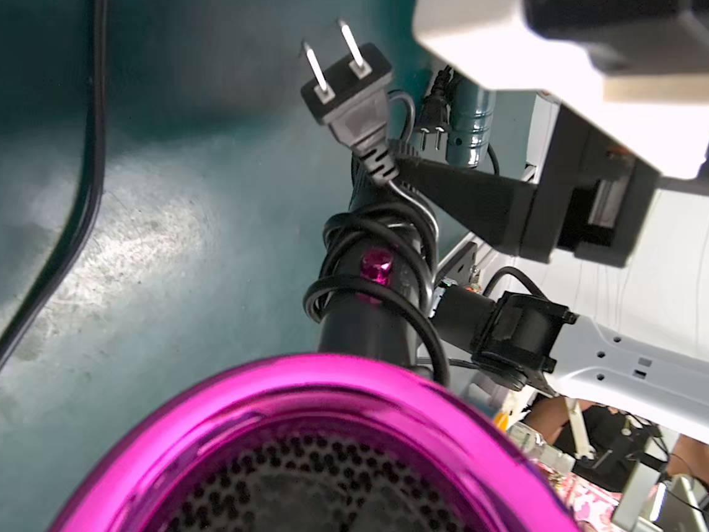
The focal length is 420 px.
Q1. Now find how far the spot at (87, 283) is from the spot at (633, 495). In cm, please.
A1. 89.0

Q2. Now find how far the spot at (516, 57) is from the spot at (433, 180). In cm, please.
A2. 10.9

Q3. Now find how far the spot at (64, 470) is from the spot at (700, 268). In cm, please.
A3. 74.1

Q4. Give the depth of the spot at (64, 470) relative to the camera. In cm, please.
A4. 18.9

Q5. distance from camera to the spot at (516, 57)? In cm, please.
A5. 6.7

